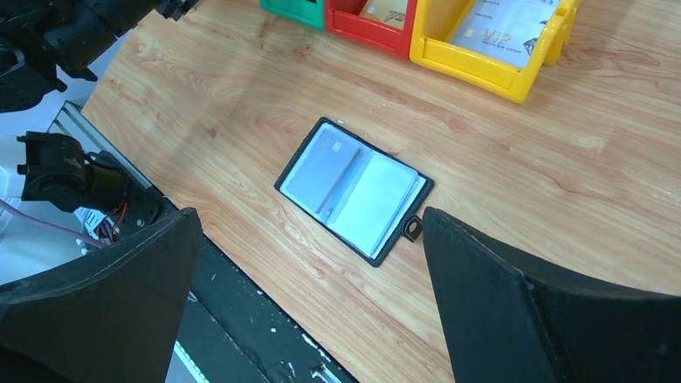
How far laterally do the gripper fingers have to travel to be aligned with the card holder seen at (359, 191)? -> right 2.2 inches
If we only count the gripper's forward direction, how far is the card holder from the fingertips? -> 6.1 inches
